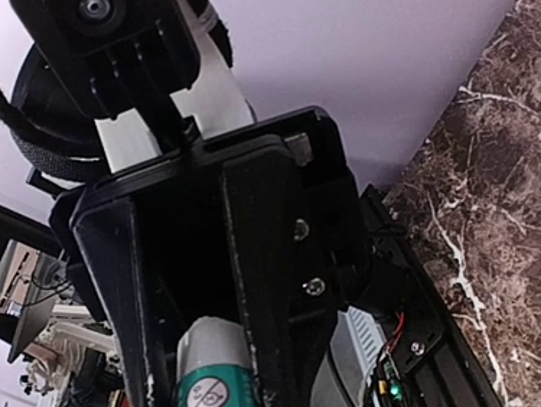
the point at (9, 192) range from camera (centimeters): 65.6
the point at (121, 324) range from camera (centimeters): 11.3
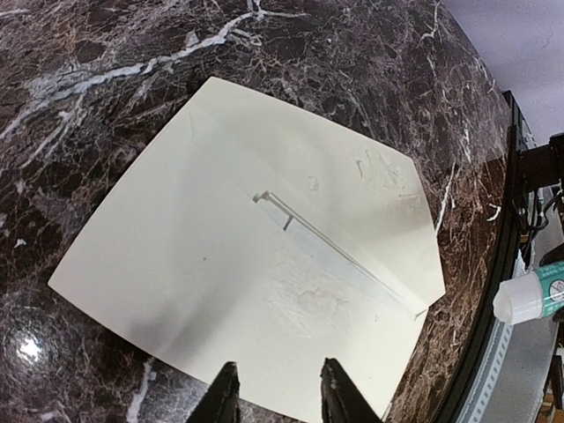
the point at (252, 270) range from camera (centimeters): 14.8
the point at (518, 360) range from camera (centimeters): 30.9
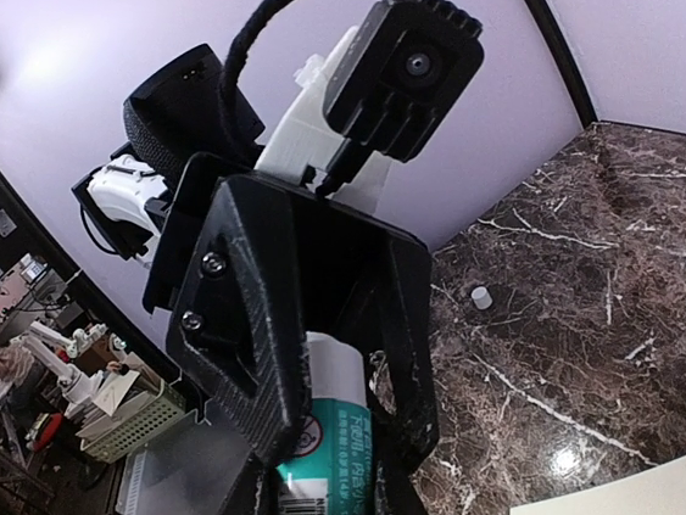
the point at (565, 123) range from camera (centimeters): 78.4
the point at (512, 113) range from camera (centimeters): 75.0
